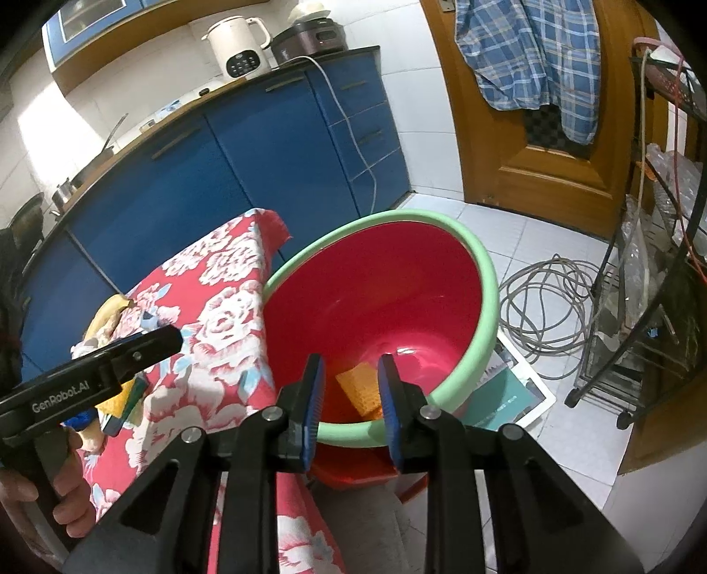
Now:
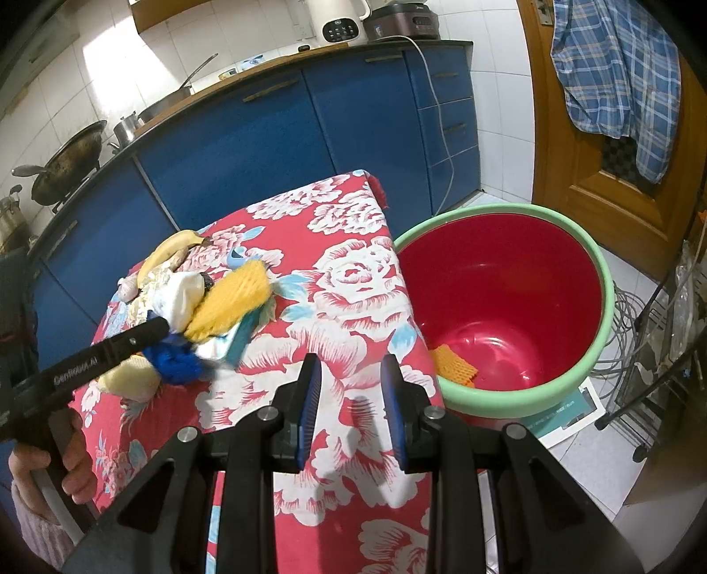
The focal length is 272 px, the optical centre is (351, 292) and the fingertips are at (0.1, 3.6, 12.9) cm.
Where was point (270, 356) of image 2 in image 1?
[166, 404]
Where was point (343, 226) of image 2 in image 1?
[224, 275]
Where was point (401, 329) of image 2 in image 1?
[248, 372]
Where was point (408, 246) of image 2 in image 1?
[285, 281]
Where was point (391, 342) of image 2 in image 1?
[240, 385]
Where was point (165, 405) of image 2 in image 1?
[108, 452]
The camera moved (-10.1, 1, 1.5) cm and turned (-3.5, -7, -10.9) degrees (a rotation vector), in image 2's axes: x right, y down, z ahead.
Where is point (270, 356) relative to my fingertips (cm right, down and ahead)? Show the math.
In image 1: (166, 404)
Lens distortion: too large to triangulate
Depth by eye ≈ 20.8 cm
Right of the camera ≈ -6.5 cm
Down from the camera ≈ 5.1 cm
From the fingertips = (right, down, depth) − fingertips = (-6.5, 5.1, 20.8) − (0.1, 3.6, 12.9) = (-6.6, 1.5, 7.9) cm
If I closed now, would that point be between the fingertips? no
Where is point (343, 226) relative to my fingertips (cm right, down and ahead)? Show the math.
In image 1: (224, 275)
Lens distortion: too large to triangulate
Depth by eye ≈ 31.0 cm
Right of the camera ≈ -1.0 cm
Down from the camera ≈ -7.7 cm
From the fingertips = (right, down, depth) − fingertips = (-1.0, -7.7, 31.0) − (0.1, 3.6, 12.9) = (-1.1, -11.3, 18.1) cm
If I closed now, would that point be between the fingertips? no
